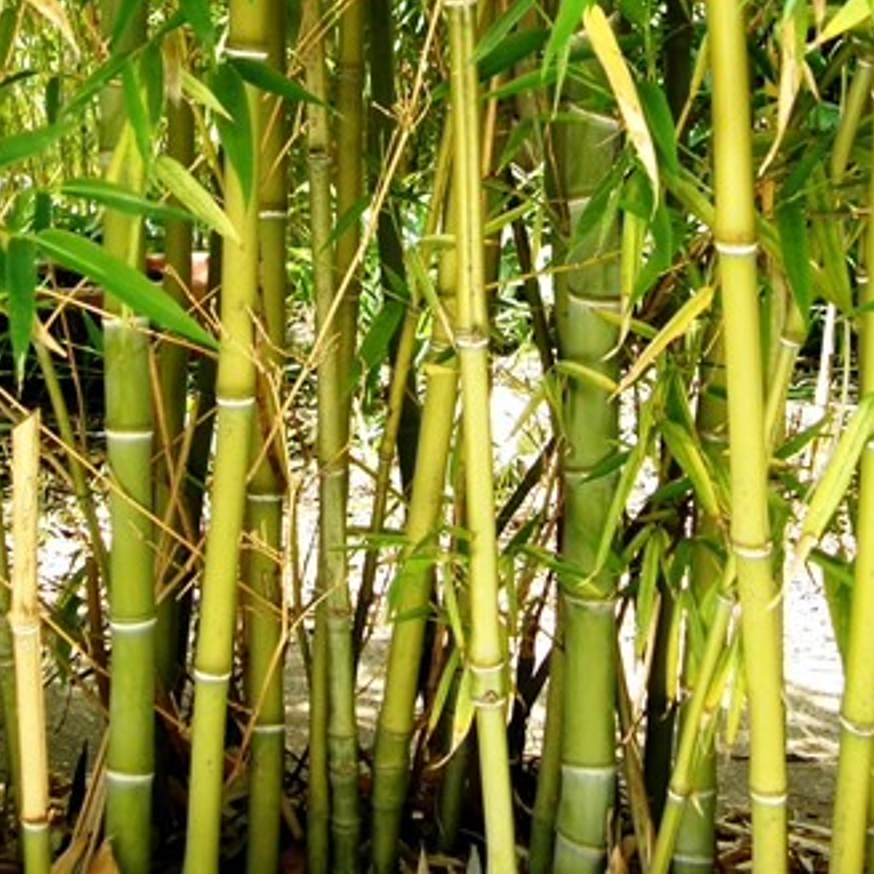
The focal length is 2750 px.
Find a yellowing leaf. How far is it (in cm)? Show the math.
Position in the image: (622, 89)
Endpoints: (590, 6), (659, 193)
Span in the image = √((659 − 590)² + (193 − 6)²) = 199 px
Real span ≈ 10.7 cm
Distance = focal length × real span ÷ span in the image = 2750 × 10.7 ÷ 199 = 147.9 cm
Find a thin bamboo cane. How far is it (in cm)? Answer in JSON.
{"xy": [590, 289], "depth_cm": 166.6}
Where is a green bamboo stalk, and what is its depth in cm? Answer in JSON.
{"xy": [121, 238], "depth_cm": 163.8}
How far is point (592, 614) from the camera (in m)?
1.69
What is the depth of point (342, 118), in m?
1.82
